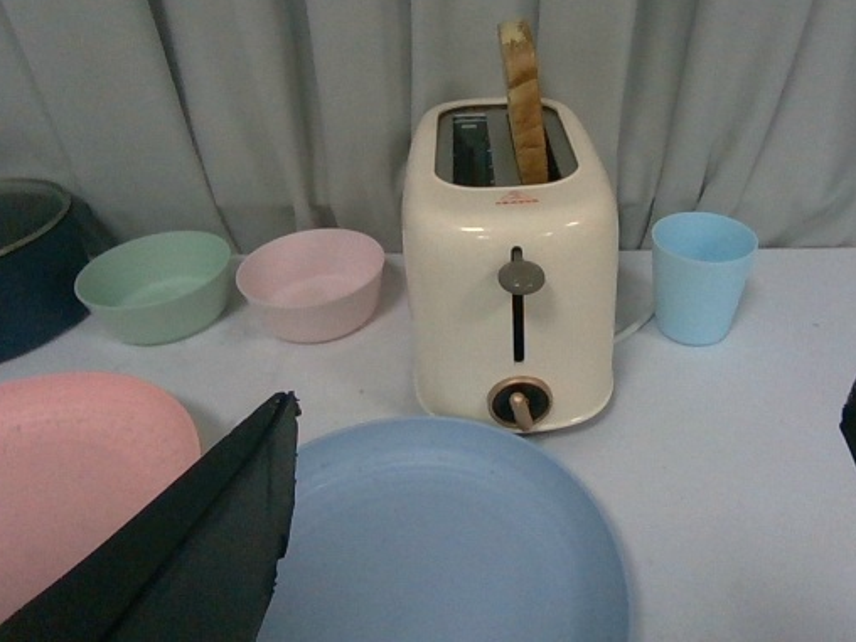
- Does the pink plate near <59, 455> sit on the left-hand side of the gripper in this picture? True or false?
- True.
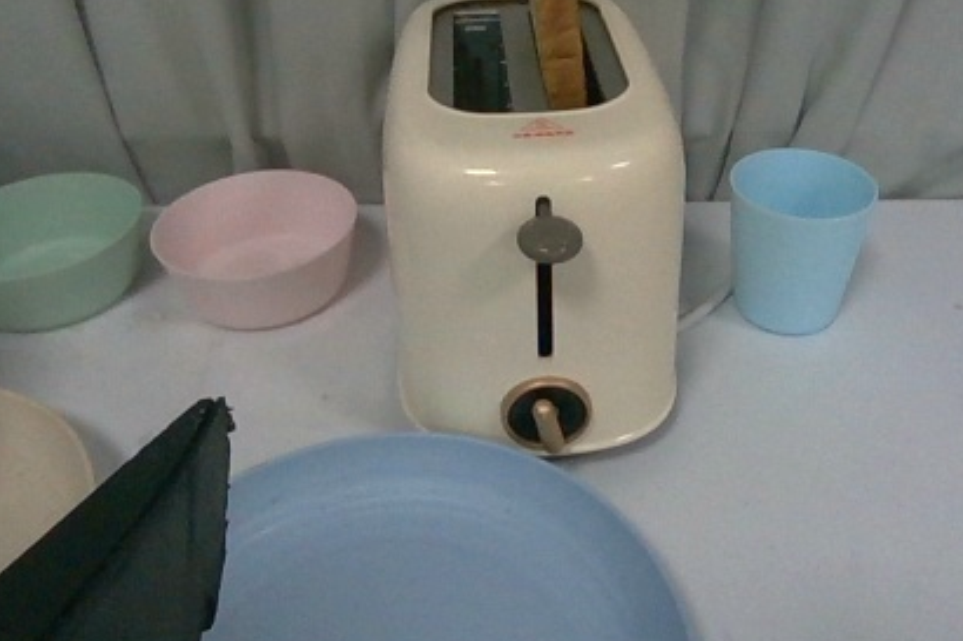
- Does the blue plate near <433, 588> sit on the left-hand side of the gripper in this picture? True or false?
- True.
